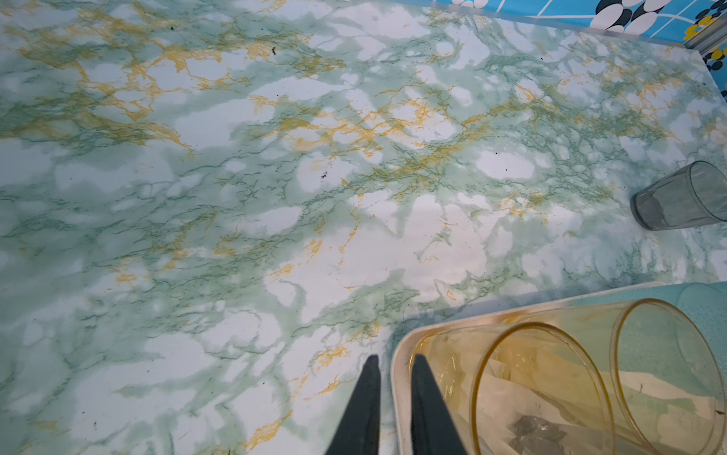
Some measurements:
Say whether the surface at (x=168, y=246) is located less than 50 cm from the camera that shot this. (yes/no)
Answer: yes
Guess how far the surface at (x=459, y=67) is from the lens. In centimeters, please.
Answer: The camera is 39 cm from the surface at (x=459, y=67).
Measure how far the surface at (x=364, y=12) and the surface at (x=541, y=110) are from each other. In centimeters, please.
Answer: Estimated: 29 cm.
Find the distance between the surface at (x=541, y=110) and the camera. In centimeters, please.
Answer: It's roughly 39 cm from the lens.
